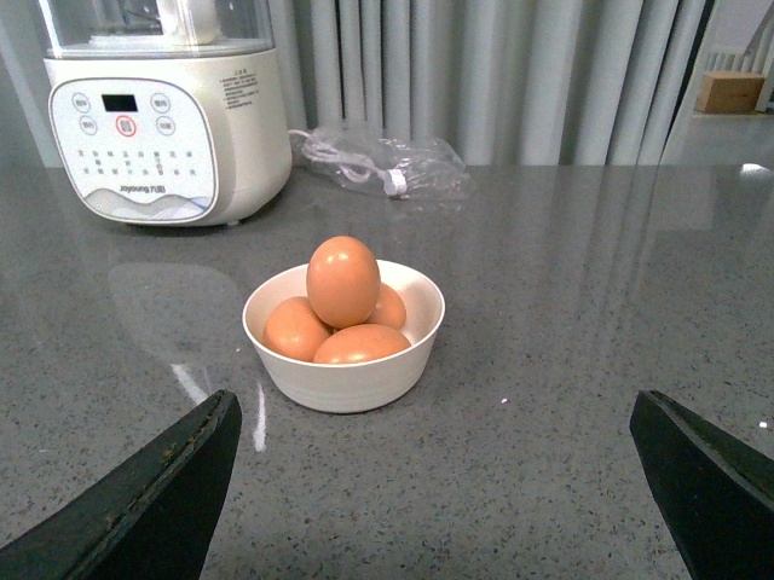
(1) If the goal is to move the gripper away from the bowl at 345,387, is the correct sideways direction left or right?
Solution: right
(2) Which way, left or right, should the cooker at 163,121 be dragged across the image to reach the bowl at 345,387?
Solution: right
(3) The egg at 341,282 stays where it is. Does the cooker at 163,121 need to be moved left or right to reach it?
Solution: right
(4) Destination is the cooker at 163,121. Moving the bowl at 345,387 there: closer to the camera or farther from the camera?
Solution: farther
